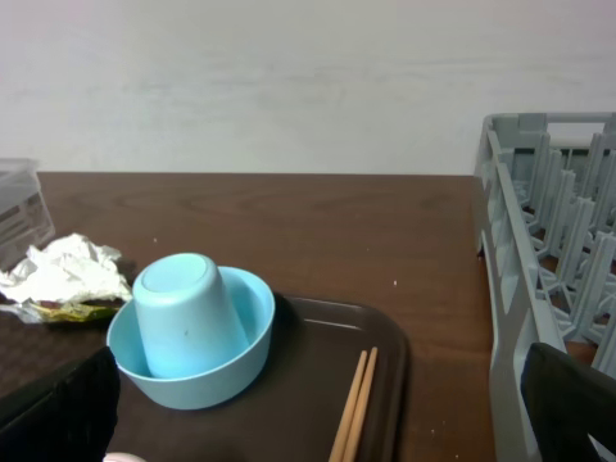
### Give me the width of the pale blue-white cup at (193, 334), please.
6.1 centimetres

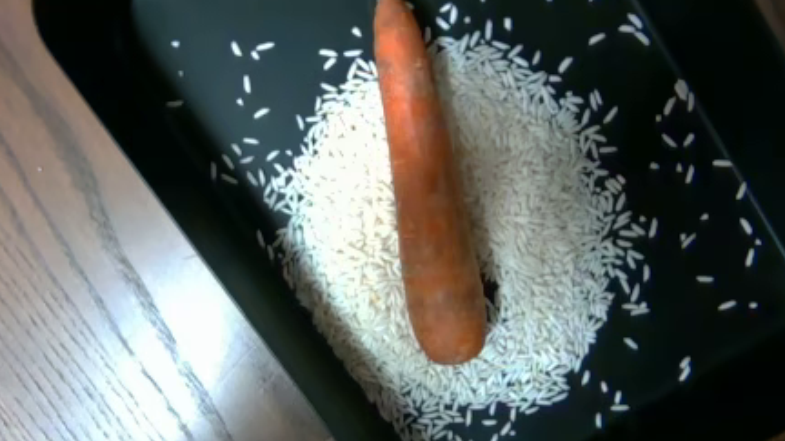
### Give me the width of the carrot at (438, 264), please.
2.3 centimetres

